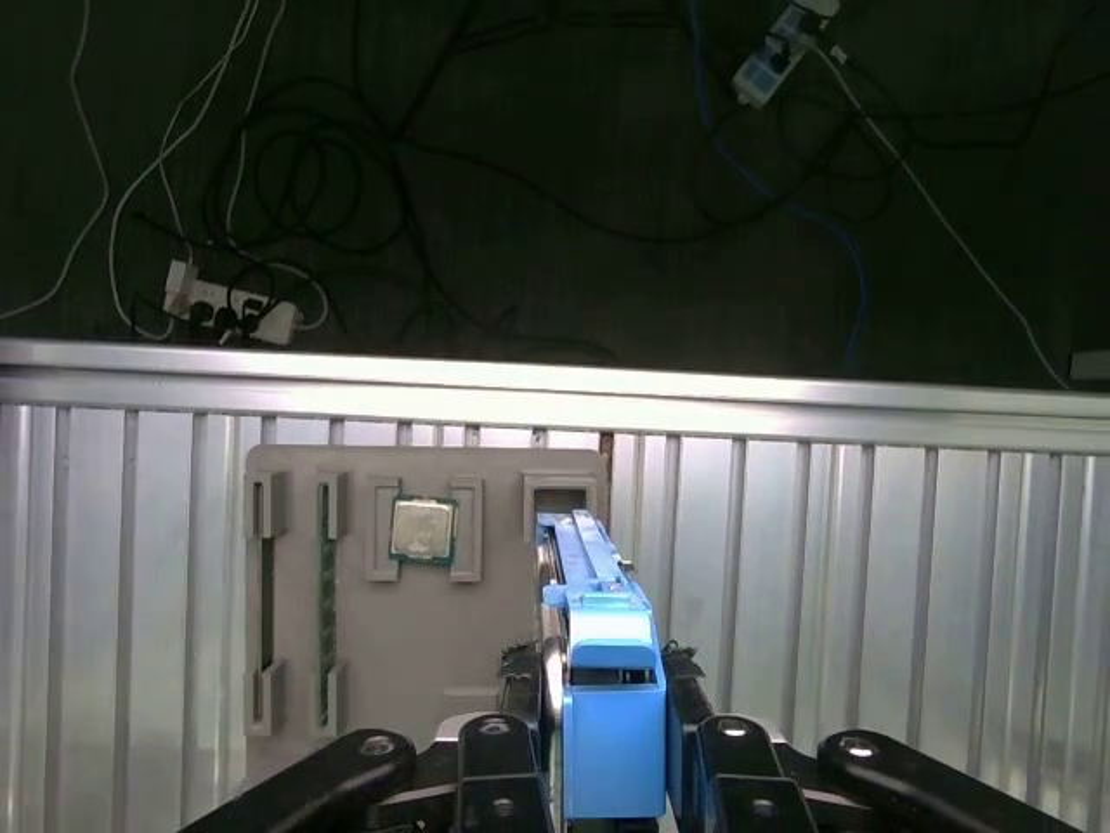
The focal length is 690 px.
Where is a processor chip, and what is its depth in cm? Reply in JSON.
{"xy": [422, 537], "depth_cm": 38.2}
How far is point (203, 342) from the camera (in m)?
1.172
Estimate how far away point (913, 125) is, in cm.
122.9
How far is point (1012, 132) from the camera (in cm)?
124.0
